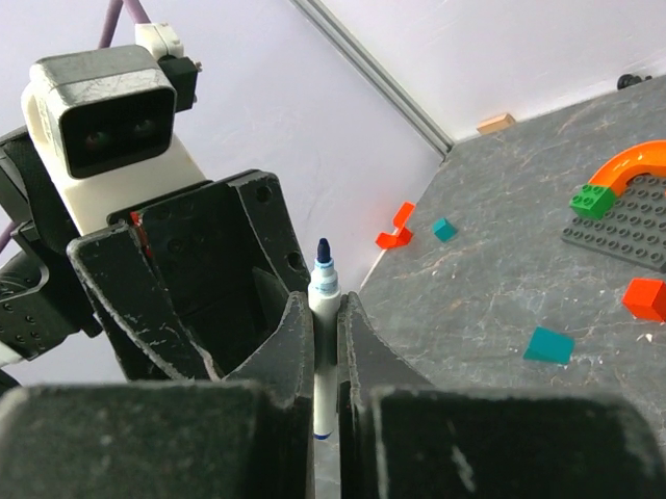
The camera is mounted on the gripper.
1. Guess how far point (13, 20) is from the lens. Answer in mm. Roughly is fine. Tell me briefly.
About 645mm.
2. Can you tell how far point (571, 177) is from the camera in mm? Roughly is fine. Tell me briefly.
Roughly 571mm from the viewpoint.
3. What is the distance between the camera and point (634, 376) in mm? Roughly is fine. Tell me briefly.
It's 354mm away.
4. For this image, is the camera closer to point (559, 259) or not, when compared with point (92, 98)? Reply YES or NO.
NO
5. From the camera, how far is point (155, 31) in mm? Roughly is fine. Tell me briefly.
The depth is 170mm.
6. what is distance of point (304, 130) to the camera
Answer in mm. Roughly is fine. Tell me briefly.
Depth: 873mm.
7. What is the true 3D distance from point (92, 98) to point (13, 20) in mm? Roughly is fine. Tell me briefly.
685mm
